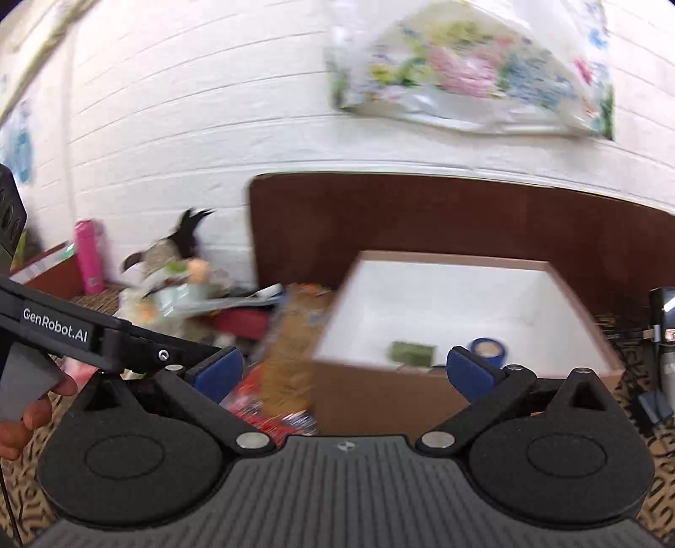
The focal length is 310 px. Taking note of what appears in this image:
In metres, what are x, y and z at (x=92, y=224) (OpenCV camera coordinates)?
(-0.659, -0.124, 0.609)

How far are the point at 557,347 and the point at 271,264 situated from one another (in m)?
0.487

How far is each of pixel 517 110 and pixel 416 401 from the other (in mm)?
409

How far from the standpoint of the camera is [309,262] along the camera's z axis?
0.535 meters

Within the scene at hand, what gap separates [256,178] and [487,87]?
0.394 meters

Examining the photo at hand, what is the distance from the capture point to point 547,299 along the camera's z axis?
1.359 ft

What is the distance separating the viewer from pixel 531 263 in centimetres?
43.2

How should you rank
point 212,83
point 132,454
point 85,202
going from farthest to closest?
point 85,202 → point 212,83 → point 132,454

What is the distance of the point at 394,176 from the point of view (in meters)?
0.452

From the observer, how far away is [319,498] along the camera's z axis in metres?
0.041

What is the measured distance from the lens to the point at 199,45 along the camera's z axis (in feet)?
1.441

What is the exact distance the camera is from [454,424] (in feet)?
0.203

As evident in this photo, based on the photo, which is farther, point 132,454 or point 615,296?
point 615,296

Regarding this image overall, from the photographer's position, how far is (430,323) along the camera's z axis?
0.505 m

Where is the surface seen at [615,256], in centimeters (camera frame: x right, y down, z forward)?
(45.7, -2.9, 39.2)

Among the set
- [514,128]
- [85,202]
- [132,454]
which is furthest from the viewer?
[85,202]

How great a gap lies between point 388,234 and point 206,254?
0.368 m

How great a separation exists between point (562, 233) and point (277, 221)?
0.473 metres

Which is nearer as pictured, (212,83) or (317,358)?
(317,358)

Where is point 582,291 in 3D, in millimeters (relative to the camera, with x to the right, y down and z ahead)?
(401, 33, 429)

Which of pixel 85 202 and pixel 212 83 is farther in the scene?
pixel 85 202

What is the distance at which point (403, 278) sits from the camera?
49.1 centimetres

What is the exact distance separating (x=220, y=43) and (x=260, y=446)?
632 millimetres
